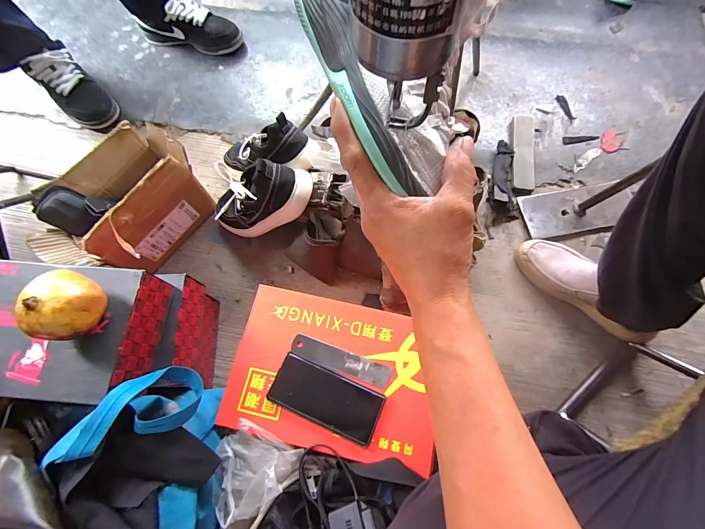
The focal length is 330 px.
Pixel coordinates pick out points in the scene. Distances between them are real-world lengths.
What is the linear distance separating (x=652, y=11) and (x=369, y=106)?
3.763ft

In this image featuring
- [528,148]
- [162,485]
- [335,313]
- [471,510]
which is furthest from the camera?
[528,148]

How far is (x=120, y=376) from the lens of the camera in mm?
401

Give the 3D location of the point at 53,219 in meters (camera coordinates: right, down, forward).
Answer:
(-0.475, -0.071, 0.520)

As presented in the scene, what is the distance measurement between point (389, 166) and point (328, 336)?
33.7cm

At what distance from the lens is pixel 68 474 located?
35.6 cm

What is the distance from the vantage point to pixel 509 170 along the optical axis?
29.63 inches

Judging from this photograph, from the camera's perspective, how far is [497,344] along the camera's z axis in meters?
0.63

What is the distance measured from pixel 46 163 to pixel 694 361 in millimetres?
1421

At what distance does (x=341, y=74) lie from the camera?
267mm

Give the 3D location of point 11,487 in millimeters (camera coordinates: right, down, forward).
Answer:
(-345, 225, 331)

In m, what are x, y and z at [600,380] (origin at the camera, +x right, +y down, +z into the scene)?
(0.454, 0.212, 0.600)

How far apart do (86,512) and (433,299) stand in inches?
16.88

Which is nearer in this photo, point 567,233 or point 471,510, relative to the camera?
point 471,510

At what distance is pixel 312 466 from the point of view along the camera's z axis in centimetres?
46.7

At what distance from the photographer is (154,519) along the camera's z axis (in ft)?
1.20

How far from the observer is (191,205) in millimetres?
647

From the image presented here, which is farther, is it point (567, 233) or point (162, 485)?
point (567, 233)

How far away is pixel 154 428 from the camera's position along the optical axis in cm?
38.1

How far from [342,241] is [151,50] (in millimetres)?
741

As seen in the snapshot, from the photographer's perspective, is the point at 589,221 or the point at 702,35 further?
the point at 702,35

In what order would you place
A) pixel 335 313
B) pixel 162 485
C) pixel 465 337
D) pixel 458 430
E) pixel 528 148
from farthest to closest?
1. pixel 528 148
2. pixel 335 313
3. pixel 162 485
4. pixel 465 337
5. pixel 458 430

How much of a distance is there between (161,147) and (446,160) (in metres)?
0.54
